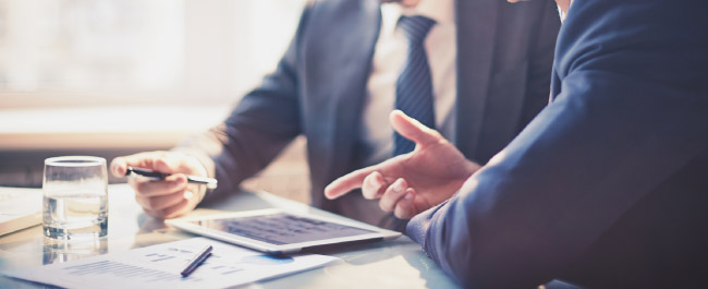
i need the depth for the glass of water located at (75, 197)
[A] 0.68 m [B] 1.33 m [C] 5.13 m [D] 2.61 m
B

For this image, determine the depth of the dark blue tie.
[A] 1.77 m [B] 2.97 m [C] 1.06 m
A

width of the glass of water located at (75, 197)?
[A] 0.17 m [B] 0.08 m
B

